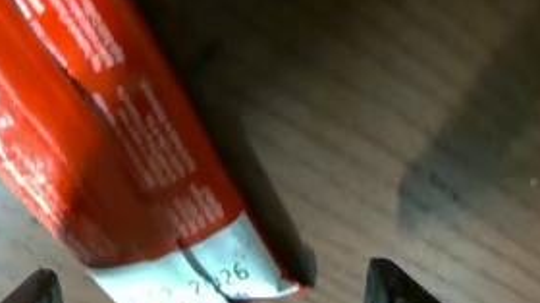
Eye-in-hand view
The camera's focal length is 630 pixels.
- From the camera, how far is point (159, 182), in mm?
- roughly 84 millimetres
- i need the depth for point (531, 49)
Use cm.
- roughly 8.4 centimetres
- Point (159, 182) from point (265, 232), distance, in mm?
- roughly 31 millimetres
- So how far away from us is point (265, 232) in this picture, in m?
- roughly 0.110 metres
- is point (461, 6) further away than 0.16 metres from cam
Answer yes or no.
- no
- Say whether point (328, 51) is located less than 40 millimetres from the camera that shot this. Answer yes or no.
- no
